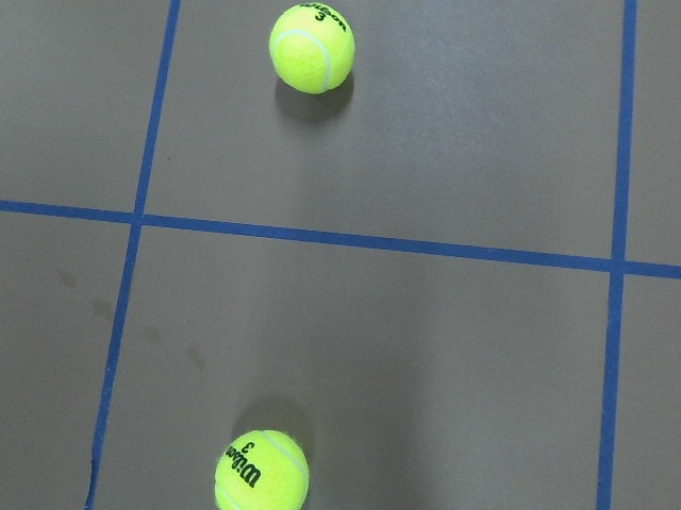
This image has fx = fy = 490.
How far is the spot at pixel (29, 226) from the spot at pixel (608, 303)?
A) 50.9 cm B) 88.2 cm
A
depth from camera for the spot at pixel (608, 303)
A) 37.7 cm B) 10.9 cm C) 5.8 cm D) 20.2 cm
A
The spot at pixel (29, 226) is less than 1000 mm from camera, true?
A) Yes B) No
A
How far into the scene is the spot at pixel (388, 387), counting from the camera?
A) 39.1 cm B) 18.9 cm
A
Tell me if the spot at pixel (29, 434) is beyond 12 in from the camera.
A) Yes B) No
A
